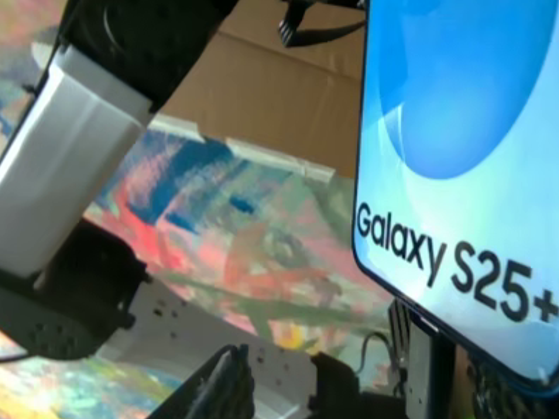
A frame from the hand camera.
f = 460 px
Determine whether the phone seen at (514, 35) is within 0.03 meters of the end-effector fingertips.
nope
